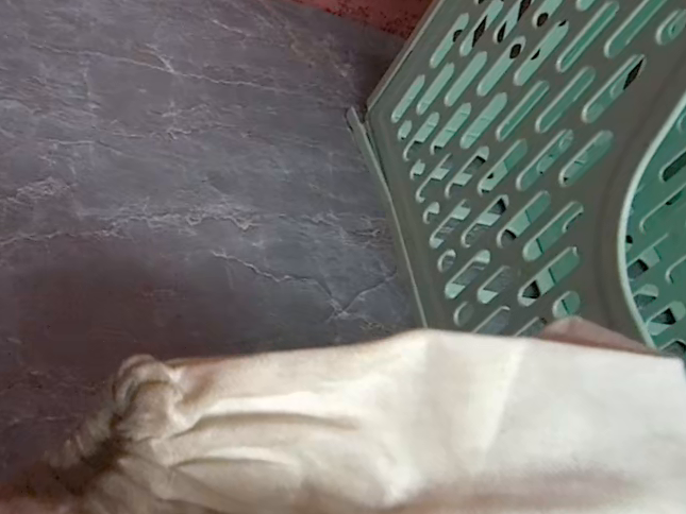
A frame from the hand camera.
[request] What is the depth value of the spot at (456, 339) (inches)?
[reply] 5.6 in.
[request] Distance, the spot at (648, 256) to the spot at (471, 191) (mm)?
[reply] 83 mm.
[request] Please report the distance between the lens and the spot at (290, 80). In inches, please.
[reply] 15.2 in.
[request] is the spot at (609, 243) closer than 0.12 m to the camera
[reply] No.
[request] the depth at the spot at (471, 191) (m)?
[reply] 0.307 m.
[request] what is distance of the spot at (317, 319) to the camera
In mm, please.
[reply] 297 mm.
